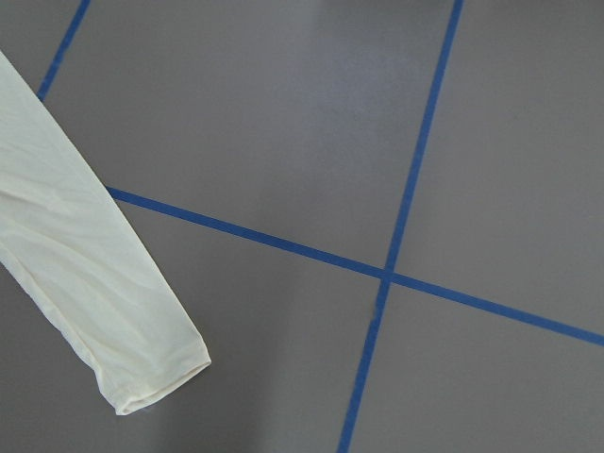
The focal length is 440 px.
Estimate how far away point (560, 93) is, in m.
0.48
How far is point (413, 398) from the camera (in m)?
0.41
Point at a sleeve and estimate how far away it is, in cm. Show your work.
Pixel: (70, 247)
Edge pixels: (13, 275), (113, 202)
Apparent size = sqrt((113 - 13)^2 + (275 - 202)^2) = 124 px
Real size ≈ 11.7 cm
Depth = focal length * real size / apparent size = 440 * 11.7 / 124 = 41.5 cm
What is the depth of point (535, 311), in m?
0.43
